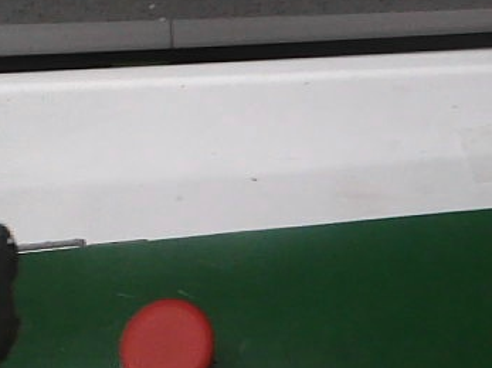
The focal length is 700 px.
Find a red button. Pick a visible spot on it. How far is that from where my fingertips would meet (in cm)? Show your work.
Where the fingertips would meet: at (266, 318), depth ≈ 11.6 cm
Red button: at (169, 338), depth ≈ 29.8 cm
Ahead = object depth − fingertip depth = 29.8 − 11.6 = 18.2 cm
Right of the fingertips ≈ -4.2 cm
Down from the fingertips ≈ 6.0 cm
Distance = √(ahead² + right² + down²) = √(18.2² + (-4.2)² + 6.0²) = 19.6 cm
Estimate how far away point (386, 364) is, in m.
0.361
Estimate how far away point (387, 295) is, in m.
0.381
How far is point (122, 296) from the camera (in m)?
0.369
